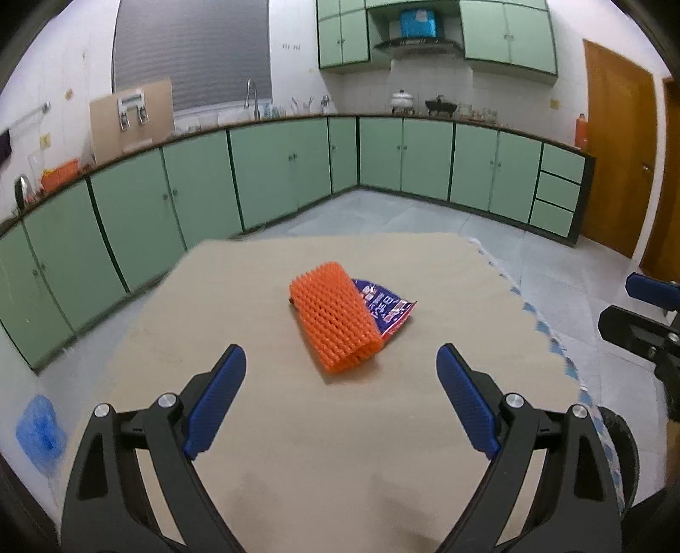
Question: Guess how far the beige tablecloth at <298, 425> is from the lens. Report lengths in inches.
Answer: 7.6 inches

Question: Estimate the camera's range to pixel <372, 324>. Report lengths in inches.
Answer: 9.6 inches

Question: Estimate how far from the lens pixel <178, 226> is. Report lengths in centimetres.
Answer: 126.7 centimetres

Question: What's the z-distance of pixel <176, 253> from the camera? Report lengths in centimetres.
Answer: 131.4 centimetres

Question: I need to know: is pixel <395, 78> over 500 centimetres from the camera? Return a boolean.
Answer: False

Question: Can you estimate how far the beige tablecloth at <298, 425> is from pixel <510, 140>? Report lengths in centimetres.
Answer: 218.3 centimetres

